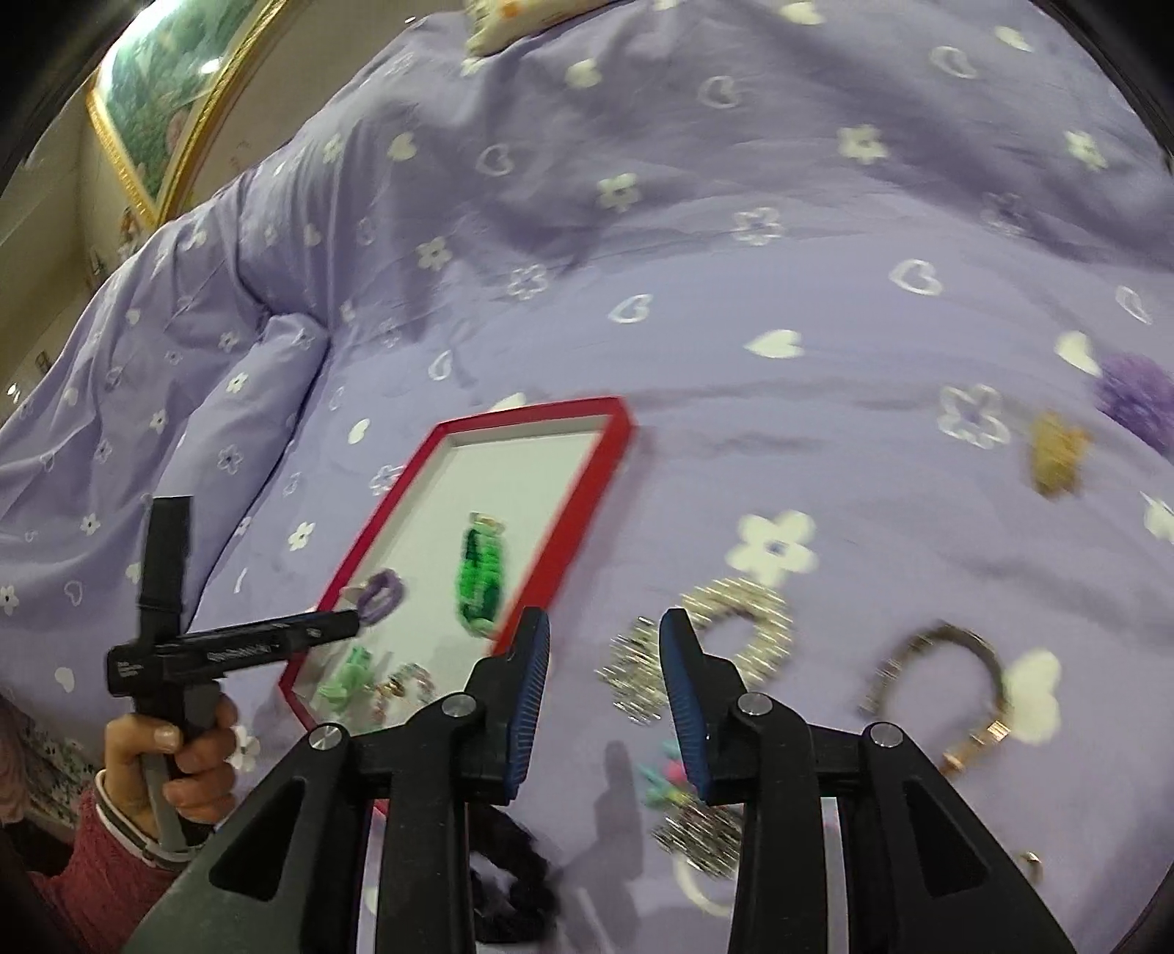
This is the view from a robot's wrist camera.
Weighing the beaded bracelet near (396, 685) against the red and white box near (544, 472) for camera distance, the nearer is the beaded bracelet.
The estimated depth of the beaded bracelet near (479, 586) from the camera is 26.8 centimeters.
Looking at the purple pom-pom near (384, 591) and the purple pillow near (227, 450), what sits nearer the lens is the purple pom-pom.
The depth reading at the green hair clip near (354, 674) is 26.9 centimeters.
